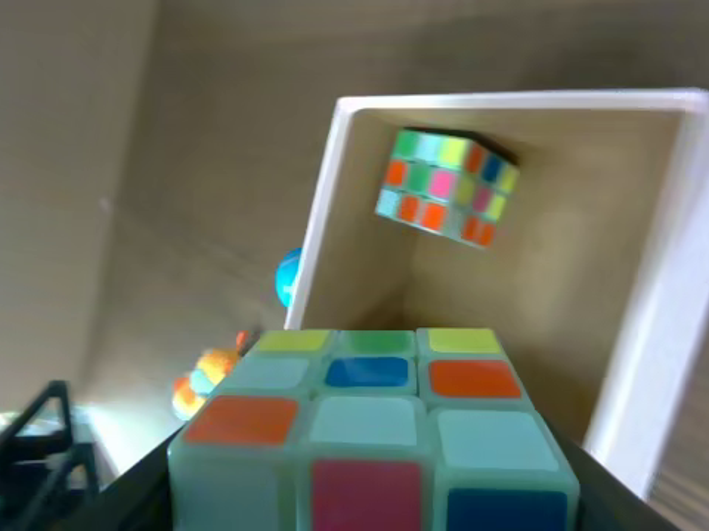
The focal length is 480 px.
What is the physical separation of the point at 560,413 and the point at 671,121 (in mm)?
166

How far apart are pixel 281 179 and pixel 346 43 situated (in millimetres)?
147

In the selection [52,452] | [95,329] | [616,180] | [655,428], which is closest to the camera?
[655,428]

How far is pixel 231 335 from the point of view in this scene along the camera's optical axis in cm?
53.6

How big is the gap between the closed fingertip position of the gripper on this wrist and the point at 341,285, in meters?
0.217

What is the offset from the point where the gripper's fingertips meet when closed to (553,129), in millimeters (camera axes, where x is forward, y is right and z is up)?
(136, 97, 100)

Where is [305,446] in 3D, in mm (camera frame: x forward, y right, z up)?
(67, -7, -25)

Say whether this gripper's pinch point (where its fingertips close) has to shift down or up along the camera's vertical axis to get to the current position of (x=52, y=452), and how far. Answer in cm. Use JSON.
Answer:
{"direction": "down", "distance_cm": 12.9}

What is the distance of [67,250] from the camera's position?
84.3 cm

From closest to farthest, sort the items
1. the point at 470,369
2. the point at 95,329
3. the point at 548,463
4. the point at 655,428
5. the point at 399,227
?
the point at 548,463, the point at 470,369, the point at 655,428, the point at 399,227, the point at 95,329

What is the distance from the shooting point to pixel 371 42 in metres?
0.423

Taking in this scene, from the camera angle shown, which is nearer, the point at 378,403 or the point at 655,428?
the point at 378,403

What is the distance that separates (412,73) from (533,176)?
0.480 feet

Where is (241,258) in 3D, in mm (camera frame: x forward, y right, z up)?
(538, -127, 8)

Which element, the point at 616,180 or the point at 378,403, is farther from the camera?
the point at 616,180

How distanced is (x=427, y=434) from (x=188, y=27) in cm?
80.7

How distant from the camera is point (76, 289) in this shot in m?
0.872

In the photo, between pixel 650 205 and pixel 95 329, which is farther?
pixel 95 329

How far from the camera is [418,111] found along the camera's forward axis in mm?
256

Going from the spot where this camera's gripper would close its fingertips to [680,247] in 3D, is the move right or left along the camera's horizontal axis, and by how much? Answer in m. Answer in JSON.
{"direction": "right", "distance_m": 0.118}

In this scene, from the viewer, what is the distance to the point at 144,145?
796 millimetres

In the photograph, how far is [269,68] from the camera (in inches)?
21.34

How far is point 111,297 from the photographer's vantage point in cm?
82.5

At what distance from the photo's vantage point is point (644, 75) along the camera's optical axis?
0.260 meters

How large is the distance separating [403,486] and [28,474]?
44.9 cm

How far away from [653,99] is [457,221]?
13.0 cm

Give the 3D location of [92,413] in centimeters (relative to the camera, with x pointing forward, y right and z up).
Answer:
(83.8, -46.3, -26.2)
